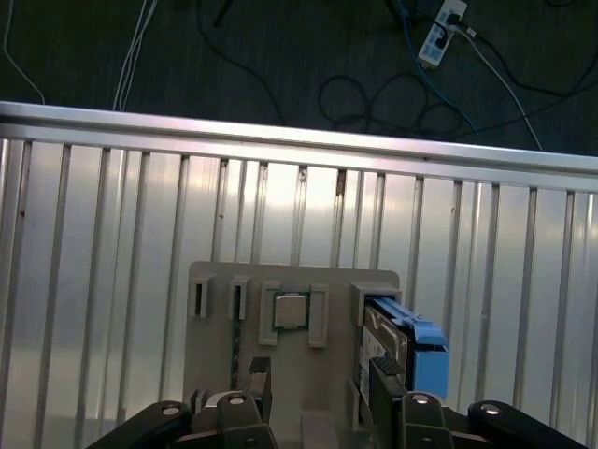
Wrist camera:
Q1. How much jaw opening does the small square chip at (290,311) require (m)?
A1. 0.030m

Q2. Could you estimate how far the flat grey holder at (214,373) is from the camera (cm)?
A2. 36.0cm

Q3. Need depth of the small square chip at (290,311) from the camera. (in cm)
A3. 35.4cm

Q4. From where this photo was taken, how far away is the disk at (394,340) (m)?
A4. 0.242m

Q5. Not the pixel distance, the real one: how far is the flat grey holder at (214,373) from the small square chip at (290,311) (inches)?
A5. 3.8in

